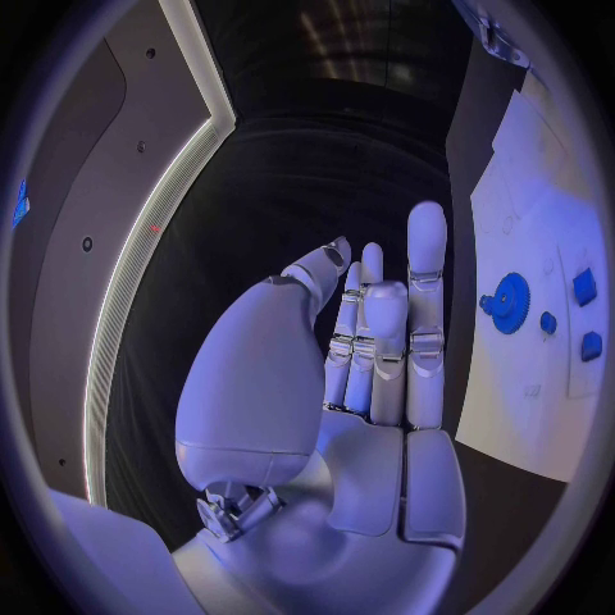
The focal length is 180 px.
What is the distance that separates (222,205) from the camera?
859mm

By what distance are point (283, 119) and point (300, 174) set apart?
64.8 centimetres

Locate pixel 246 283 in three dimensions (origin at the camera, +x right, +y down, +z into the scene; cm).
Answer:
(-25.9, -8.1, 68.2)

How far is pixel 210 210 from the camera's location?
87.4cm

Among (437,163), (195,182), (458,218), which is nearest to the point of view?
(458,218)

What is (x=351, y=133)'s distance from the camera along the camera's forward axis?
82.2cm

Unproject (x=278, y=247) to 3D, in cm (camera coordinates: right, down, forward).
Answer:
(-13.0, -19.9, 69.3)

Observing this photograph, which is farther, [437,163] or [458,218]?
[437,163]

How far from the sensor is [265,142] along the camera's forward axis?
3.111 ft

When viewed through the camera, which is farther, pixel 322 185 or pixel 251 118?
pixel 251 118

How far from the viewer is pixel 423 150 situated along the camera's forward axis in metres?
0.716

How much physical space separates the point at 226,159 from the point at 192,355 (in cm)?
109.6

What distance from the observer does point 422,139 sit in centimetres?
75.0

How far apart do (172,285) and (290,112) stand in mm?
1298

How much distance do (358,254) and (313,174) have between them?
429 mm

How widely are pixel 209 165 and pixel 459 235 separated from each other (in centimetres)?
154.5

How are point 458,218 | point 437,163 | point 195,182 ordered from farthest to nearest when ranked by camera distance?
point 195,182 → point 437,163 → point 458,218

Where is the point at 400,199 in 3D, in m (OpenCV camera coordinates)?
(0.389, -0.379, 0.643)

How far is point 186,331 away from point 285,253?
546 mm

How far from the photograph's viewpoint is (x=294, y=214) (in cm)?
72.2

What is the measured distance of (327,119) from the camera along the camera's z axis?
35.72 inches

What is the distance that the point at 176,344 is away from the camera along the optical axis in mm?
691
